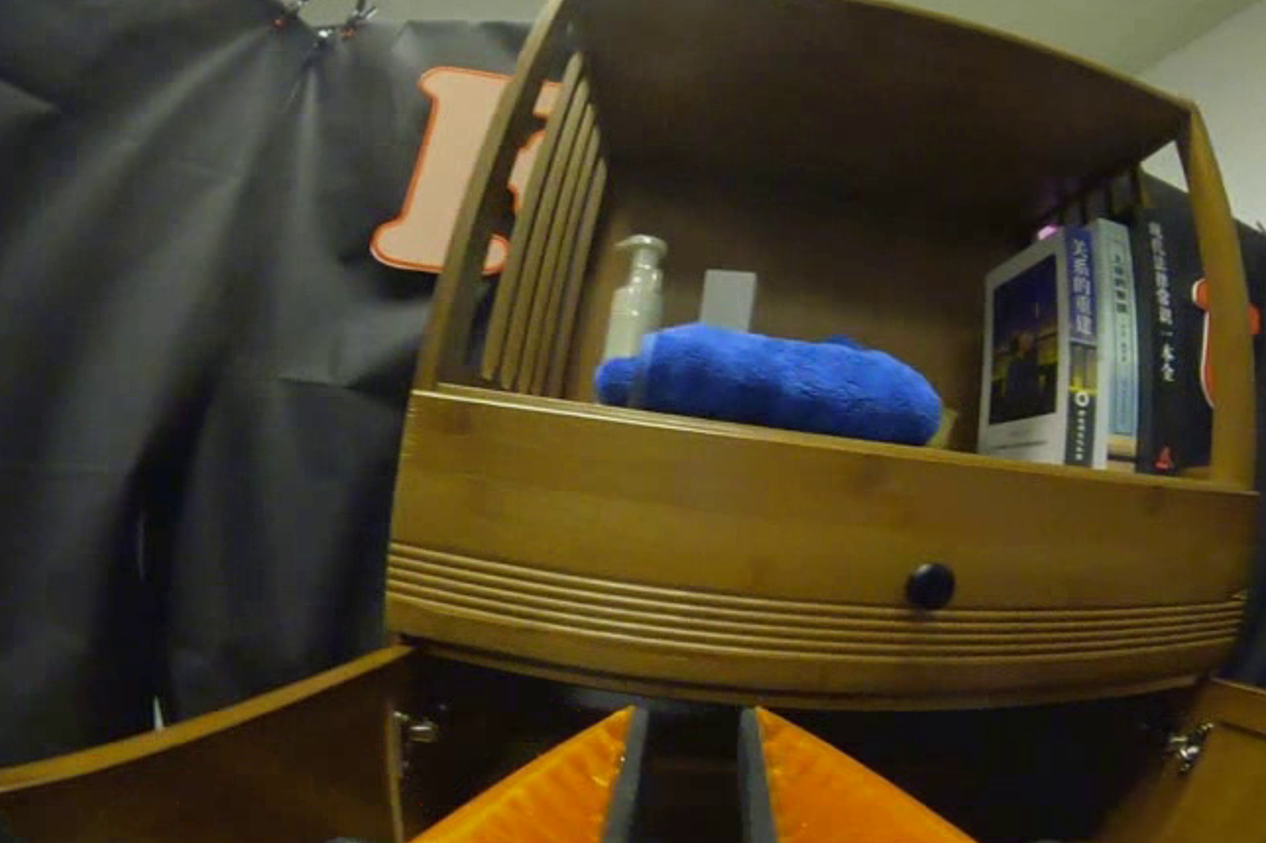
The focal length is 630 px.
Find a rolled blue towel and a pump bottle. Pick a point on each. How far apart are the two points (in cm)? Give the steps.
Rolled blue towel: at (775, 384), depth ~ 31.6 cm
Pump bottle: at (633, 295), depth ~ 52.3 cm
Offset in the image plane ~ 14.0 cm
Depth offset = 52.3 - 31.6 = 20.7 cm
Straight-line distance = sqrt(offset in the image plane**2 + depth offset**2) = sqrt(14.0**2 + 20.7**2) = 25.0 cm
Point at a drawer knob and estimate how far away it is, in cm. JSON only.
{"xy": [930, 586], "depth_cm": 27.0}
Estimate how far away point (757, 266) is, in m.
0.68
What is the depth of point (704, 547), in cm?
28.6
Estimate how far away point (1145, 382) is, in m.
0.40
